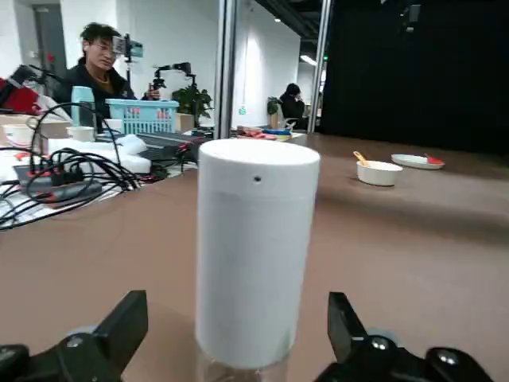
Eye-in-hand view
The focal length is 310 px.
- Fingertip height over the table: 11 cm
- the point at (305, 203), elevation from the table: 16 cm
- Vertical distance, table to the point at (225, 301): 11 cm
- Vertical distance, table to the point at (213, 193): 16 cm
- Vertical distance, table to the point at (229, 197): 16 cm
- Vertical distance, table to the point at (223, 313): 10 cm
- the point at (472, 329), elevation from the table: 0 cm
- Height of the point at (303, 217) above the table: 15 cm
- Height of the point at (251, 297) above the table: 11 cm
